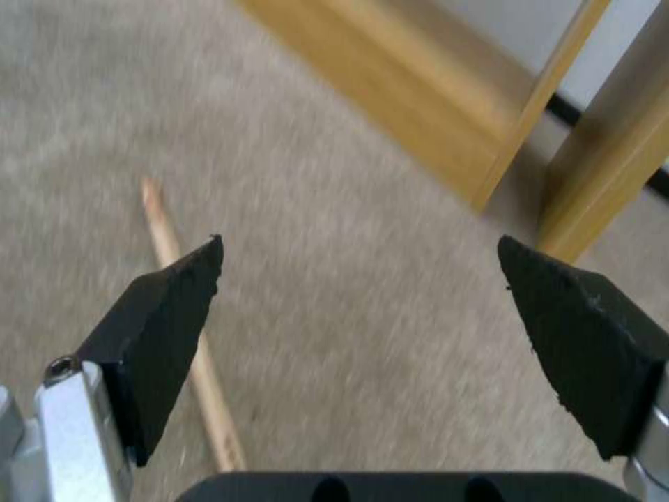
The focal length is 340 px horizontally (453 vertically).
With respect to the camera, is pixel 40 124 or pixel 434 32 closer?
pixel 40 124

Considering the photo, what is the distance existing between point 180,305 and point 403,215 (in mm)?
378

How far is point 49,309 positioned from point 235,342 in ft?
0.445

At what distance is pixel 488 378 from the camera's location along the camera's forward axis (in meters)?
0.343

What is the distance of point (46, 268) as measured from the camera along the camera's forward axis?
266mm

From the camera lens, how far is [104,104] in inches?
15.01

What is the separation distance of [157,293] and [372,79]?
1.672 feet

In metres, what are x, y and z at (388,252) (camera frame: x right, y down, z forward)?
(0.062, 0.001, 0.396)

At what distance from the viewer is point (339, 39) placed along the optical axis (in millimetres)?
543

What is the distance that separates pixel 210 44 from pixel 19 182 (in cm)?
30.4

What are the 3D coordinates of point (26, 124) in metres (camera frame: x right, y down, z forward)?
(-0.306, -0.094, 0.334)

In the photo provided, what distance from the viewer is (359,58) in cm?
53.6

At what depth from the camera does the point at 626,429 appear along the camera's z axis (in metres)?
0.076

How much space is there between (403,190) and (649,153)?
263 mm

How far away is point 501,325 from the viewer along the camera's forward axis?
1.282 ft

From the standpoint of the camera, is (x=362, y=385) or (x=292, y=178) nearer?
(x=362, y=385)

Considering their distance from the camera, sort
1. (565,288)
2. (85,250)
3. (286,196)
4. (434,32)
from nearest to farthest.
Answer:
(565,288) → (85,250) → (286,196) → (434,32)

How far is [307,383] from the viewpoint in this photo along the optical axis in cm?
27.9

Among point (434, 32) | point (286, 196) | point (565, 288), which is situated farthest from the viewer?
point (434, 32)

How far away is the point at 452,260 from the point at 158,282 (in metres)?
0.387

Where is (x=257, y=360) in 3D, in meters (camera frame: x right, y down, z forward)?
(-0.063, 0.067, 0.276)

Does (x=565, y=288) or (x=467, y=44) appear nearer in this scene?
(x=565, y=288)

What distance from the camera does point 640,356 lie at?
2.83 inches
